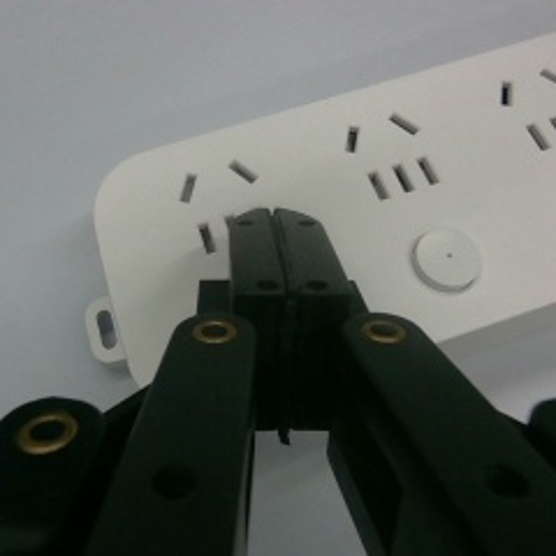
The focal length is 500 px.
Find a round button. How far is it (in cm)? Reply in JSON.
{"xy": [445, 251], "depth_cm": 11.2}
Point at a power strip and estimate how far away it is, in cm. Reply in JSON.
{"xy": [508, 179], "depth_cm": 11.9}
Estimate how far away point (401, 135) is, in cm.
12.5
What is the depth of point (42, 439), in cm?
6.2
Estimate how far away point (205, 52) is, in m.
0.181
